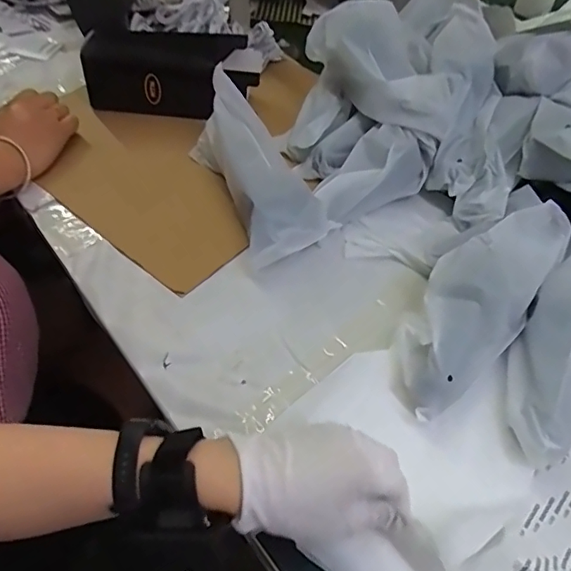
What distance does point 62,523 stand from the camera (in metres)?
0.347

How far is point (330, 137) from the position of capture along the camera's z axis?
0.615 m

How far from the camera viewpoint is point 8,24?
0.928 meters

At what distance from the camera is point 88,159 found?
0.648m

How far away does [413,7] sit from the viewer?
0.730 m

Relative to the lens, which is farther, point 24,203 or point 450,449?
point 24,203

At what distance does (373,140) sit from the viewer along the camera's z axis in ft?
1.921

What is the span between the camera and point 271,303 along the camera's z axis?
49.0 centimetres

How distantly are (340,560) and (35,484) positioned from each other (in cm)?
21.4

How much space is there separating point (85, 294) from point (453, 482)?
0.383 metres

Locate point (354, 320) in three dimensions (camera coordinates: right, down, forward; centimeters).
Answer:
(6.8, 3.4, 49.7)

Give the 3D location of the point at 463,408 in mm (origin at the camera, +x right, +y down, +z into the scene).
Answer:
(152, 105, 434)

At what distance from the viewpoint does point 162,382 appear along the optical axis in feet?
1.460

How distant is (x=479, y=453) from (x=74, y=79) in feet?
2.399

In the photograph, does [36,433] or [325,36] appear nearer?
[36,433]

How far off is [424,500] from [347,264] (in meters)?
0.235

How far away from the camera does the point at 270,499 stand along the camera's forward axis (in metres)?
0.308

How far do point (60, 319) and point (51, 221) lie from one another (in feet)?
1.556

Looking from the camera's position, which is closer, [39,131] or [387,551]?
[387,551]

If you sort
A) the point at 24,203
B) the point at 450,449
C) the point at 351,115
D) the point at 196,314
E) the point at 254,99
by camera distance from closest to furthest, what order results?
the point at 450,449 → the point at 196,314 → the point at 24,203 → the point at 351,115 → the point at 254,99

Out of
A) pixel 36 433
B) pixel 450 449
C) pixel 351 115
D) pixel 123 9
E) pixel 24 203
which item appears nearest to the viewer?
pixel 36 433

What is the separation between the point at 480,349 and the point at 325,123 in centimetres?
34.1

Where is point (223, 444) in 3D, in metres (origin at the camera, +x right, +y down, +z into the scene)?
(-0.043, 0.109, 0.349)
